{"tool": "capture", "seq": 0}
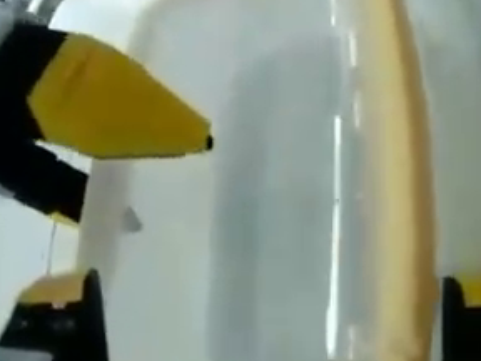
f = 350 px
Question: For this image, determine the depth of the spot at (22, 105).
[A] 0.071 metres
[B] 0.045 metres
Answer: [A] 0.071 metres

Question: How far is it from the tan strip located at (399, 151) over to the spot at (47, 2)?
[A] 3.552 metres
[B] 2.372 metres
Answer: [A] 3.552 metres

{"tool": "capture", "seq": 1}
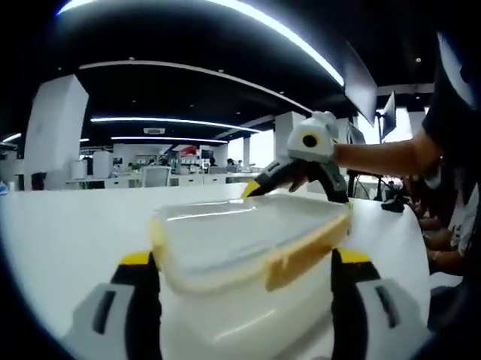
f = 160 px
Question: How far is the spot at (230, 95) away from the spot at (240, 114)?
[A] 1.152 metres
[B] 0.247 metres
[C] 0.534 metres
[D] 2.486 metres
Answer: [A] 1.152 metres

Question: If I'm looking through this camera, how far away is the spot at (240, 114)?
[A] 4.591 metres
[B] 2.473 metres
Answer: [A] 4.591 metres

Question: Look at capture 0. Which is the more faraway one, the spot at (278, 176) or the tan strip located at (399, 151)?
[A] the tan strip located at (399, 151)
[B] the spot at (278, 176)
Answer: [B] the spot at (278, 176)

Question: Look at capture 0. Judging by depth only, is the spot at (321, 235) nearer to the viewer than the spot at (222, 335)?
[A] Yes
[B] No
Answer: [A] Yes

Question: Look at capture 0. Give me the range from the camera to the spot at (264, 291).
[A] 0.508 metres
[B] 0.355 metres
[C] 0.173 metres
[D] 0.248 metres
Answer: [C] 0.173 metres

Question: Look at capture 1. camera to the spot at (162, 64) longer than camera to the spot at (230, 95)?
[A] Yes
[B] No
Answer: [B] No

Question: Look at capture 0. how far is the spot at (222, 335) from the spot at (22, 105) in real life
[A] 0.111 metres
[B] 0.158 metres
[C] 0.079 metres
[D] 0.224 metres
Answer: [B] 0.158 metres

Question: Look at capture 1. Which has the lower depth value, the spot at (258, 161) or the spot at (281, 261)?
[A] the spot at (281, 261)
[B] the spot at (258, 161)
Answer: [A] the spot at (281, 261)

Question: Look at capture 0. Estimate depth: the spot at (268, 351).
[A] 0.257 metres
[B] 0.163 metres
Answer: [B] 0.163 metres

